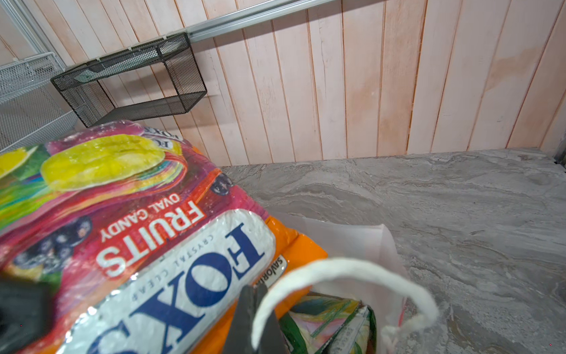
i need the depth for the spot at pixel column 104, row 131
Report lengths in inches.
It's about 4.6 in away.
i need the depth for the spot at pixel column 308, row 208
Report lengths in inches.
It's about 21.4 in away.
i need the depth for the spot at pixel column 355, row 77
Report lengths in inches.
It's about 20.6 in away.
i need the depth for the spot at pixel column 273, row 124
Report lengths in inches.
It's about 24.4 in away.
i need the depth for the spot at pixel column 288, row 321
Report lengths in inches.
It's about 6.6 in away.
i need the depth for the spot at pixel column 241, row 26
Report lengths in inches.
It's about 17.5 in away.
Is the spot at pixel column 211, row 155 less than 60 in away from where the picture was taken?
yep
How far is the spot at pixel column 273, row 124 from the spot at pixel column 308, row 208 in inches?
About 9.3 in.
